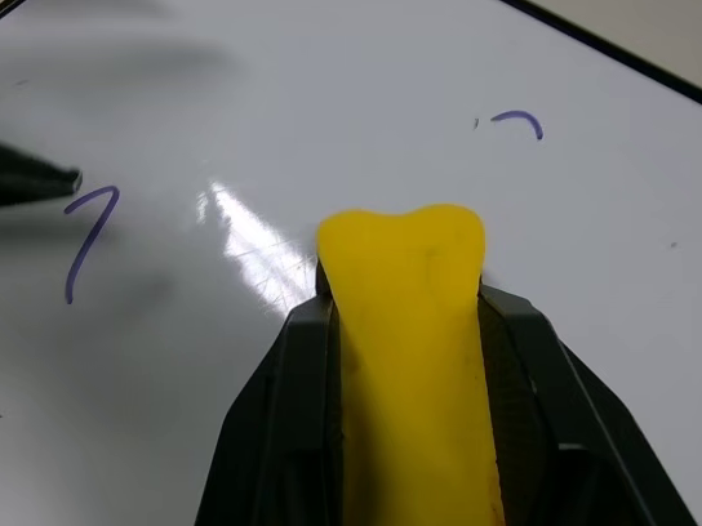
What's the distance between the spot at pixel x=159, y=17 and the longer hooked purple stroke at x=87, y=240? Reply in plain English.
Roughly 7.5 cm.
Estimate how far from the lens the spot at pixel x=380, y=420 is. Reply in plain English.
The spot at pixel x=380, y=420 sits about 8.3 cm away.
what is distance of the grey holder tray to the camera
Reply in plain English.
This photo doesn't show any grey holder tray.
